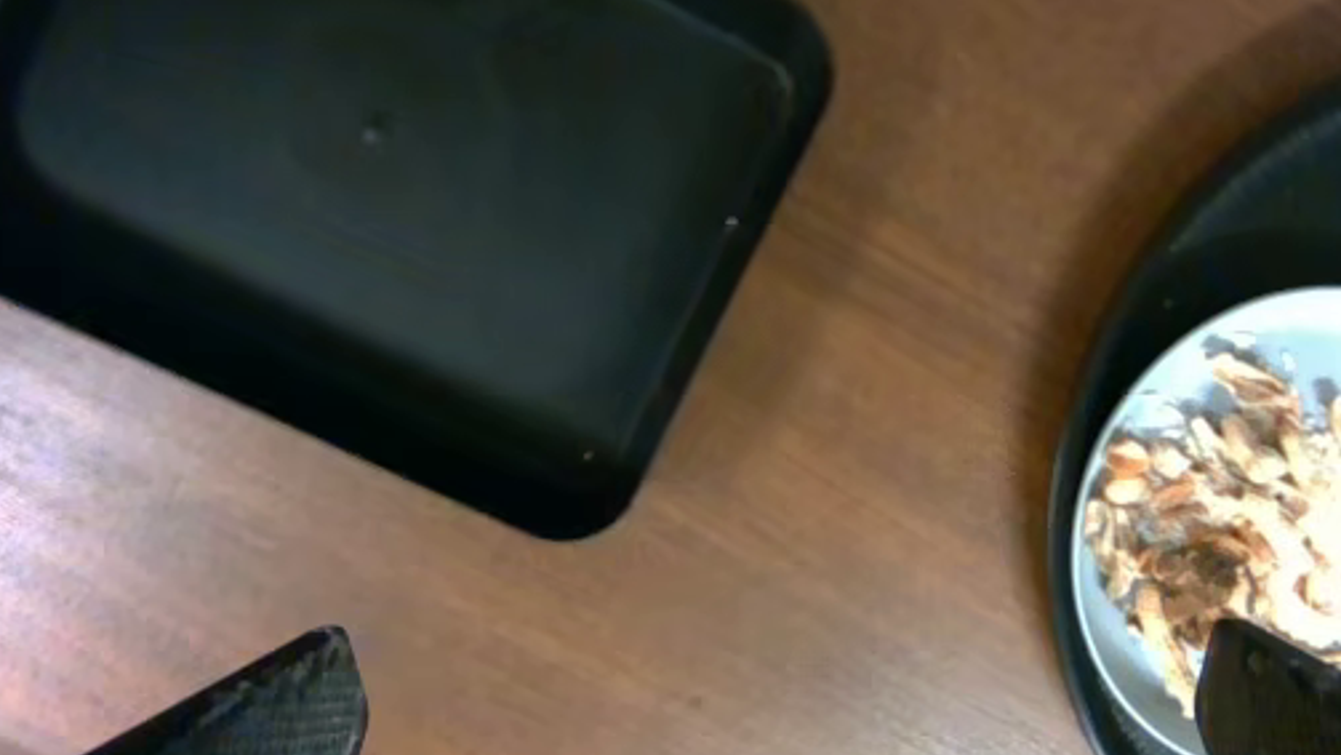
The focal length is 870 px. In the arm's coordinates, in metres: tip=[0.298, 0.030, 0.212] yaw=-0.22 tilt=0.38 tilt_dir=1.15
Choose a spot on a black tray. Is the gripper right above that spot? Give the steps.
Black tray: at (374, 132)
Spot straight below the gripper: (736, 408)
Gap right in the picture ≈ -0.126 m
Gap up in the picture ≈ 0.097 m
Picture right, in the arm's axes = (cos(yaw), sin(yaw)) = (cos(-0.22), sin(-0.22)) = (0.976, -0.218)
Picture up, in the arm's axes = (-sin(yaw), cos(yaw)) = (0.218, 0.976)
Move = gap right × picture right + gap up × picture up = -0.126 × (0.976, -0.218) + 0.097 × (0.218, 0.976) = (-0.102, 0.122) m
Goal = tip + move = (0.298, 0.030) + (-0.102, 0.122) = (0.196, 0.152) m
Distance to move = √((-0.102)² + 0.122²) = 0.159 m
Lined up (within 0.02 m)? 0.159 ≥ 0.02, so no
